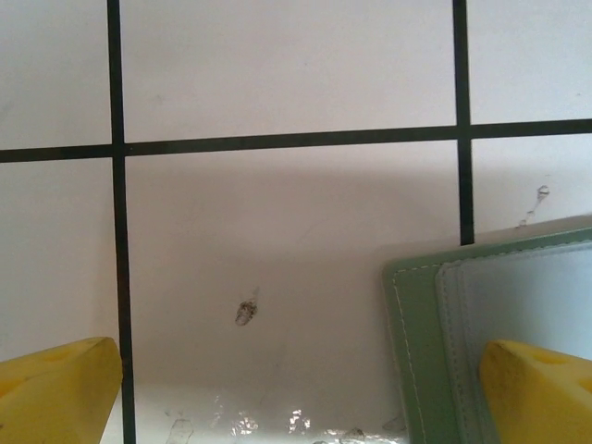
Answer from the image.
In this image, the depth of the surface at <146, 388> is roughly eleven centimetres.
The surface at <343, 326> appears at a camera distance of ten centimetres.
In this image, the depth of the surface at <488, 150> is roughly ten centimetres.
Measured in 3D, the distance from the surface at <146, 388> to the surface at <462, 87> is thirteen centimetres.
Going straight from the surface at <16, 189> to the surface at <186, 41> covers seven centimetres.
